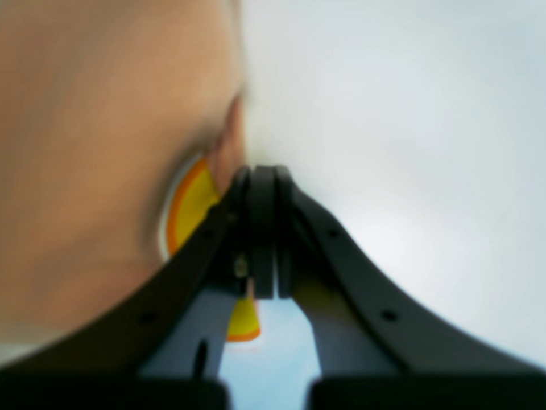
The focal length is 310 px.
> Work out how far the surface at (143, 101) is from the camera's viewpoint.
About 13.3 centimeters
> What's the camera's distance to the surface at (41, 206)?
About 13.6 centimeters
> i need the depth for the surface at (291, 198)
About 9.7 centimeters
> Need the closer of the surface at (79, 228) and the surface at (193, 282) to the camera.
The surface at (193, 282)
